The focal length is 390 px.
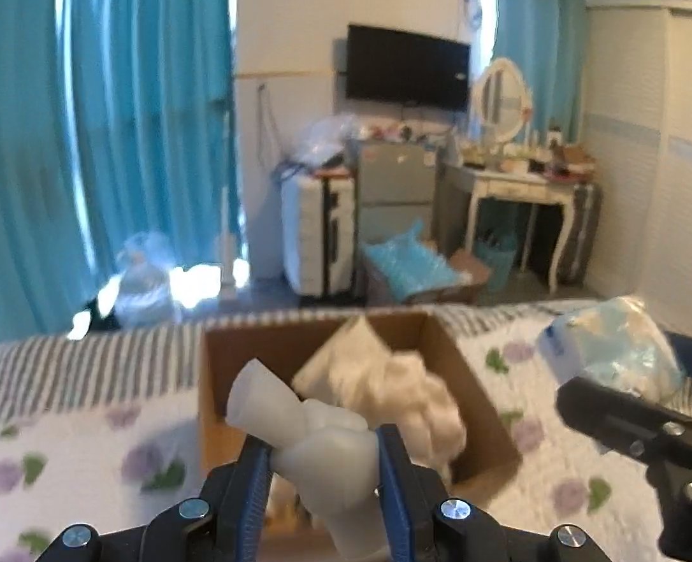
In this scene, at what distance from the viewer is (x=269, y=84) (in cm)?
182.9

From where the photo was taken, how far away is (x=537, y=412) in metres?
0.39

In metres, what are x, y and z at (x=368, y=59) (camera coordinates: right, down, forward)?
(0.132, -1.155, 1.814)

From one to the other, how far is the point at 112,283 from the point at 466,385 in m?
1.56

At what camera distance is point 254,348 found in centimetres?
33.0

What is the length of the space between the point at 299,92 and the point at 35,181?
134.2 centimetres

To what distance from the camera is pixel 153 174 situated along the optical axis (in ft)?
6.17

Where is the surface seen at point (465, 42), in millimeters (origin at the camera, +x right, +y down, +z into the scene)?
(709, -1420, 1933)

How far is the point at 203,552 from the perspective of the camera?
60 mm

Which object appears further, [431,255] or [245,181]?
[245,181]

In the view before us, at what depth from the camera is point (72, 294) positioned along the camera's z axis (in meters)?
1.62

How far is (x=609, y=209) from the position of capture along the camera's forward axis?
213.5 centimetres

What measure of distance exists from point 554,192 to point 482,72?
79.3cm

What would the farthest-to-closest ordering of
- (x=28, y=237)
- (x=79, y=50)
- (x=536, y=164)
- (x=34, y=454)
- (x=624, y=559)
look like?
(x=536, y=164)
(x=79, y=50)
(x=28, y=237)
(x=34, y=454)
(x=624, y=559)

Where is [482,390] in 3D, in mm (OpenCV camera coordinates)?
(113, 86, 301)

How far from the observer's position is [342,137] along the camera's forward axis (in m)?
1.79

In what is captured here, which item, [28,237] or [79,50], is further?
[79,50]

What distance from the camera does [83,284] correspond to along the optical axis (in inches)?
69.02

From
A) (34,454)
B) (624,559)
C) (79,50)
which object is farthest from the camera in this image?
(79,50)

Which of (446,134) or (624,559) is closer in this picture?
(624,559)

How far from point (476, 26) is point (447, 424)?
242.7 centimetres

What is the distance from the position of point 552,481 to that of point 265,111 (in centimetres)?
199.6

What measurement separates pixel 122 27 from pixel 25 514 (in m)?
2.19
